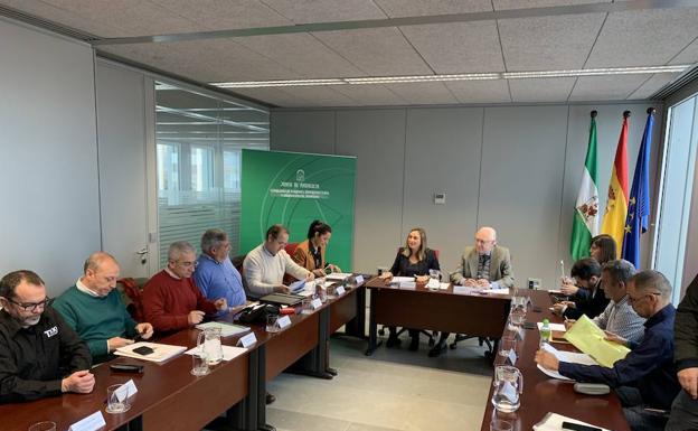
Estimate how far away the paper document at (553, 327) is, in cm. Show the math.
Endpoints: (536, 325), (565, 327)
True size ≈ 19.5 cm
Size in pixels = sqrt((565 - 536)^2 + (327 - 325)^2) = 29 px
Focal length ≈ 440 px
Depth = focal length * true size / size in pixels = 440 * 19.5 / 29 = 295.9 cm
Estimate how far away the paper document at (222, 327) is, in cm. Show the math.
Endpoints: (196, 325), (247, 332)
True size ≈ 32.7 cm
Size in pixels = sqrt((247 - 196)^2 + (332 - 325)^2) = 51 px
Depth = focal length * true size / size in pixels = 440 * 32.7 / 51 = 282.1 cm
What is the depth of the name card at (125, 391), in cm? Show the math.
Endpoints: (116, 397), (136, 385)
True size ≈ 9.4 cm
Size in pixels = sqrt((136 - 116)^2 + (397 - 385)^2) = 23 px
Depth = focal length * true size / size in pixels = 440 * 9.4 / 23 = 179.8 cm
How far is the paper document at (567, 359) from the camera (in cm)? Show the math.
Endpoints: (540, 347), (597, 364)
True size ≈ 31.9 cm
Size in pixels = sqrt((597 - 540)^2 + (364 - 347)^2) = 59 px
Depth = focal length * true size / size in pixels = 440 * 31.9 / 59 = 237.9 cm
